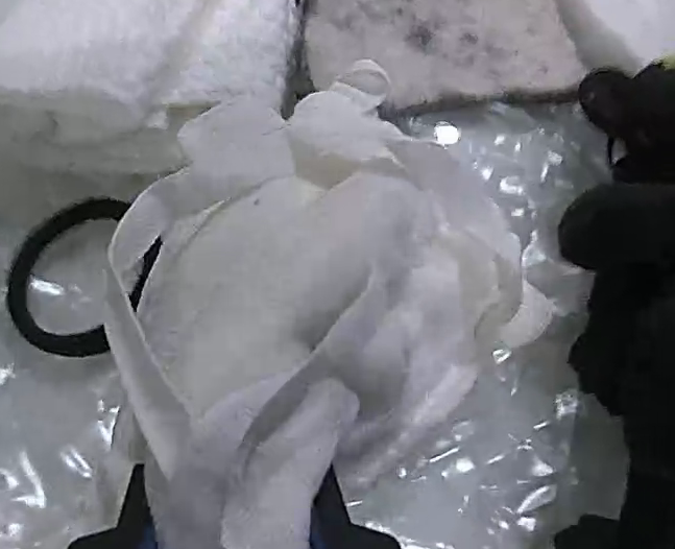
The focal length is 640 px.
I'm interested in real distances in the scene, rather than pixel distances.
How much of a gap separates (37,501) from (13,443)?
0.018m

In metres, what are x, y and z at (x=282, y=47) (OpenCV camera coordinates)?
(-0.015, -0.067, 0.180)

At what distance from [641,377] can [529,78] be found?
0.350 feet

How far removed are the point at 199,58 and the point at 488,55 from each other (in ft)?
0.308

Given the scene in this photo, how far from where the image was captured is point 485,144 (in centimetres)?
19.6

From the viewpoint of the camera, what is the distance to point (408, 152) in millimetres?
123

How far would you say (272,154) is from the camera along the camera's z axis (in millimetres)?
119

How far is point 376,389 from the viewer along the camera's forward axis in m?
0.107

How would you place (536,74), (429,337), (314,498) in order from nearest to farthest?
(314,498)
(429,337)
(536,74)

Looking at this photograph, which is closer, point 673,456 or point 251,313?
point 251,313

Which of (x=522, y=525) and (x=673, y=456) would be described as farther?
(x=522, y=525)

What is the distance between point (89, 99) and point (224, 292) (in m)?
0.089

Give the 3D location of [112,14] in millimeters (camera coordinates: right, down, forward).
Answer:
(-65, -80, 174)

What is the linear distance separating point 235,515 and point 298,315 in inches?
1.27

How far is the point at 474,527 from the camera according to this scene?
0.494ft

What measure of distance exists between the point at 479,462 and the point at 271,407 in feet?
0.277

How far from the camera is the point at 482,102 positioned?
0.196m

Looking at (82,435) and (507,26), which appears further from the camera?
(507,26)

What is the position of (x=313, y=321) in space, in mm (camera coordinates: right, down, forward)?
(-4, 7, 101)

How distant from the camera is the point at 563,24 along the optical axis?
20.4 cm

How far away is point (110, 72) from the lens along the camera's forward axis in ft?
0.530

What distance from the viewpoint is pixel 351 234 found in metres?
0.107

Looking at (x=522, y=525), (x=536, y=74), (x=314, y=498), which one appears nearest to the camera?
(x=314, y=498)
